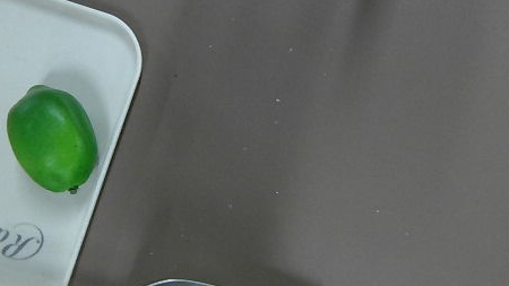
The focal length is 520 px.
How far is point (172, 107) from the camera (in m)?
0.37
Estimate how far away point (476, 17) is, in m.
0.36
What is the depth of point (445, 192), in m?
0.35
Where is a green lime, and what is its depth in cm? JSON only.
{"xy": [52, 140], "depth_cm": 32.5}
